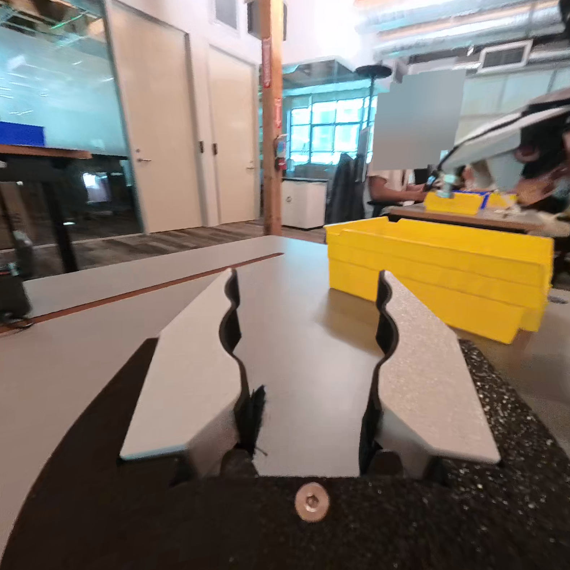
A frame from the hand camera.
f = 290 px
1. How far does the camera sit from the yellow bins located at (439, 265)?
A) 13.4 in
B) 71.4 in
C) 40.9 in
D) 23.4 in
A)
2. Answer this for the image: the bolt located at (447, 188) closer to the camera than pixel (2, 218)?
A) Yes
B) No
A)
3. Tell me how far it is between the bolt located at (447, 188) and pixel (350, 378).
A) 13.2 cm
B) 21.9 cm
B)
